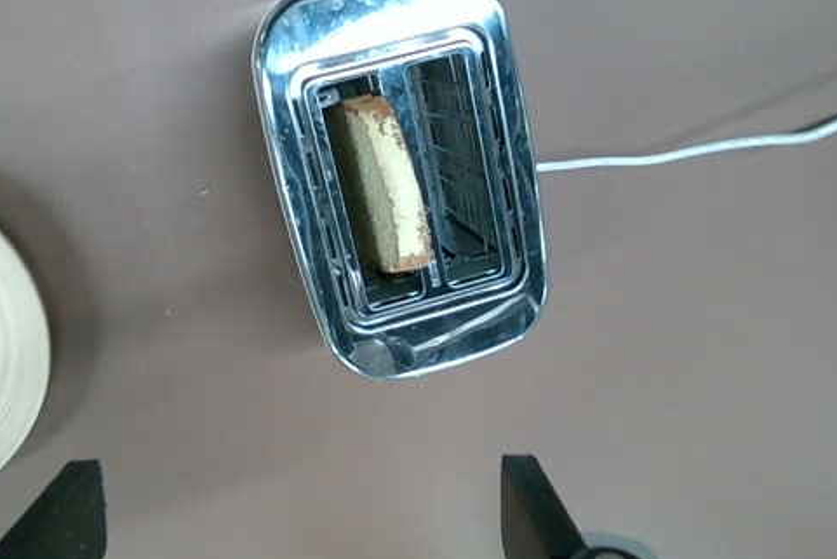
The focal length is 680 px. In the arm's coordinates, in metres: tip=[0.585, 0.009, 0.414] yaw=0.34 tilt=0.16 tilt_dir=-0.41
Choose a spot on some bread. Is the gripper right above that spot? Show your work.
Bread: pixel (381, 187)
Where the gripper would land: (272, 185)
Offset right in the picture ≈ 0.057 m
Offset up in the picture ≈ 0.033 m
Picture right, in the arm's axes = (cos(yaw), sin(yaw)) = (cos(0.34), sin(0.34)) = (0.943, 0.333)
Picture up, in the arm's axes = (-sin(yaw), cos(yaw)) = (-0.333, 0.943)
Move = offset right × picture right + offset up × picture up = 0.057 × (0.943, 0.333) + 0.033 × (-0.333, 0.943) = (0.043, 0.050) m
Target = tip + move = (0.585, 0.009) + (0.043, 0.050) = (0.628, 0.059) m
Distance to move = √(0.043² + 0.050²) = 0.066 m
Lined up (within 0.02 m)? 0.066 ≥ 0.02, so no
